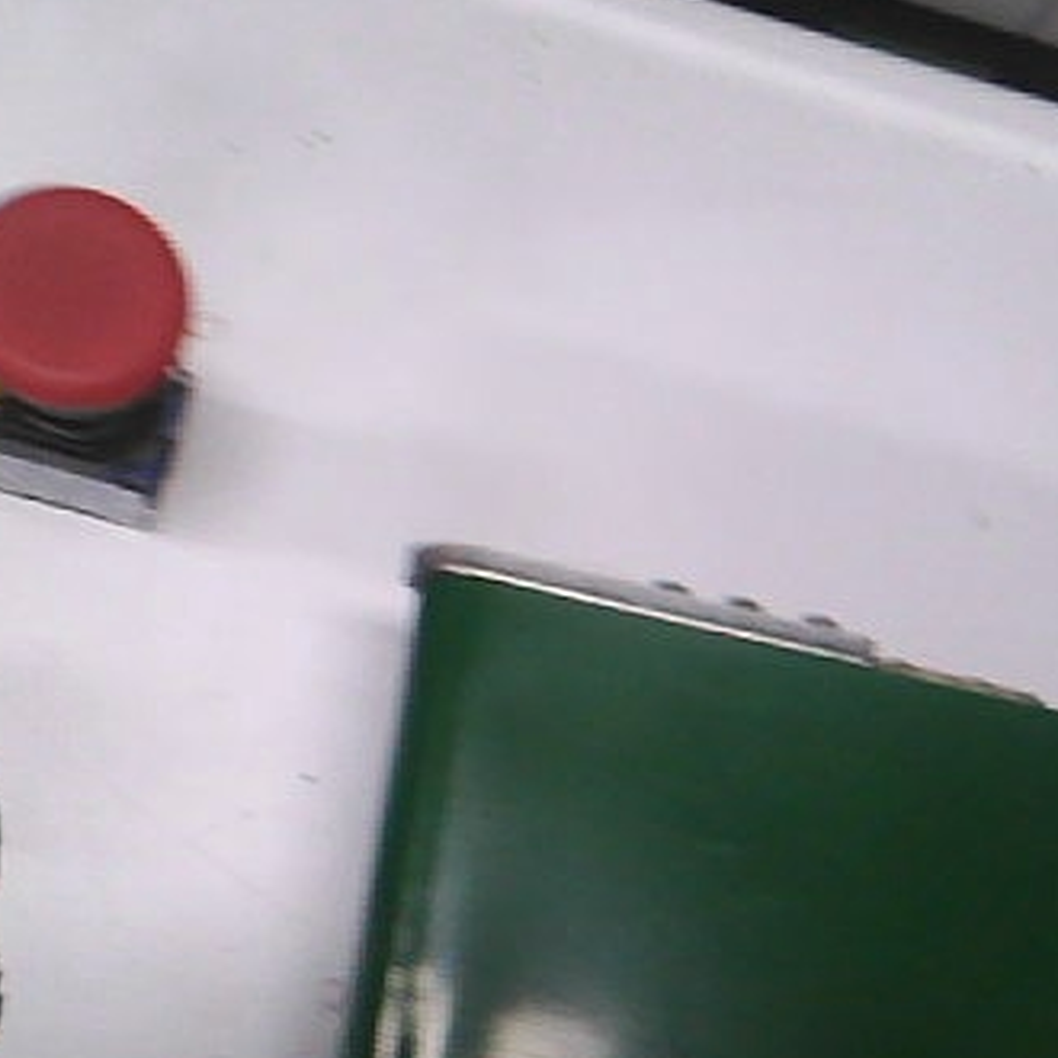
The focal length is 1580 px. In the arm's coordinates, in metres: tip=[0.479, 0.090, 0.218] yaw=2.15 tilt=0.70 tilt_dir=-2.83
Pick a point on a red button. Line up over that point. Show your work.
Red button: at (72, 290)
Going straight down, the gripper lands at: (294, 1009)
Error right in the picture ~ -0.052 m
Error up in the picture ~ 0.109 m
Picture right, in the arm's axes = (cos(yaw), sin(yaw)) = (cos(2.15), sin(2.15)) = (-0.547, 0.837)
Picture up, in the arm's axes = (-sin(yaw), cos(yaw)) = (-0.837, -0.547)
Move = error right * picture right + error up * picture up = -0.052 * (-0.547, 0.837) + 0.109 * (-0.837, -0.547) = (-0.063, -0.103) m
Target = tip + move = (0.479, 0.090) + (-0.063, -0.103) = (0.416, -0.013) m
Length of the move = sqrt((-0.063)**2 + (-0.103)**2) = 0.121 m
Lined up before the move (within 0.02 m)? 0.121 >= 0.02, so no
